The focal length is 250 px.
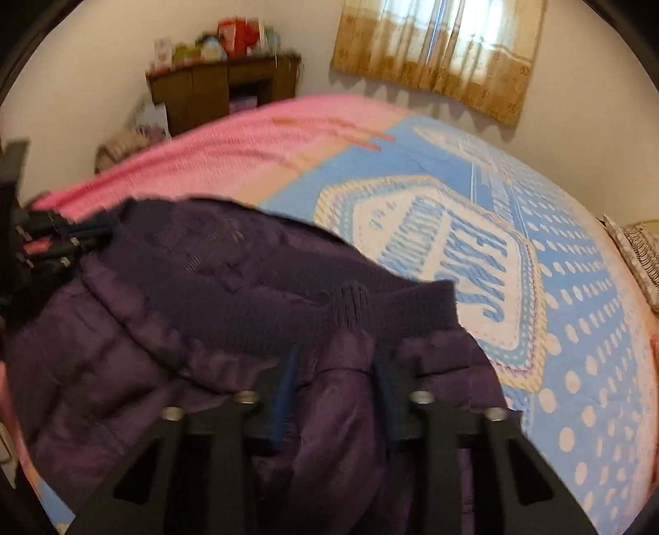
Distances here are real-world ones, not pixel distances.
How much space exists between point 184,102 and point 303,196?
4.773ft

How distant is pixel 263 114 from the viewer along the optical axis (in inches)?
21.33

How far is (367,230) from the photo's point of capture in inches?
10.72

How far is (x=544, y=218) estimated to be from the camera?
0.42 metres

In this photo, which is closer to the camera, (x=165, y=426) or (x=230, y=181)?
(x=165, y=426)

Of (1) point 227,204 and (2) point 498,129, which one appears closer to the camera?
(1) point 227,204

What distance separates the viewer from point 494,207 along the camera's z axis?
38.0 cm

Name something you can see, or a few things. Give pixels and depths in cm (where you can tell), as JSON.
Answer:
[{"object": "blue dotted cover", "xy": [474, 251], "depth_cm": 28.2}, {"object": "bed", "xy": [577, 288]}, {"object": "dark purple padded jacket", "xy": [214, 313]}, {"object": "brown cabinet", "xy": [223, 95], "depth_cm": 115.2}]

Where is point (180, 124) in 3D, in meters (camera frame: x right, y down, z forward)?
(-0.958, -0.995, 1.141)

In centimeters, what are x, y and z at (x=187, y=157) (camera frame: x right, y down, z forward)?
(-25.0, -21.6, 34.4)

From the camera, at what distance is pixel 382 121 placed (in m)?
0.63

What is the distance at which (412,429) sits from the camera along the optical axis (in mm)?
62

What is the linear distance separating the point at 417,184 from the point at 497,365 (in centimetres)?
30.0

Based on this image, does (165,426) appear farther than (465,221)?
No

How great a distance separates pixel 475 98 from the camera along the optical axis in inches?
44.55

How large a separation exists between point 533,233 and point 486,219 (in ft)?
0.42

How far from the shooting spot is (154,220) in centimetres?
20.0

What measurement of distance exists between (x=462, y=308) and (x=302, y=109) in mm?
692
